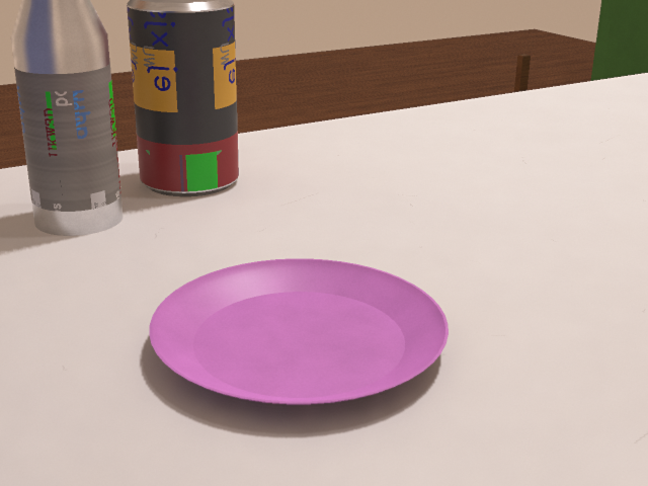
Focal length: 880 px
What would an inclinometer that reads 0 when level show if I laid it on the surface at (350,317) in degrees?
0
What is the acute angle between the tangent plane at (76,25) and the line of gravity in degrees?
22
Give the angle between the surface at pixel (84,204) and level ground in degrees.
90
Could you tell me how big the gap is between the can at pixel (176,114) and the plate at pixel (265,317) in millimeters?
131
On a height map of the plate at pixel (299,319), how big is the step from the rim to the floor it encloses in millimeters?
10
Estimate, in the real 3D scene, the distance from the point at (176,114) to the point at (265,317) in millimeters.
183
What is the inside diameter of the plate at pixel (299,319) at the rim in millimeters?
129
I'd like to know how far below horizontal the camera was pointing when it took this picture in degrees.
23
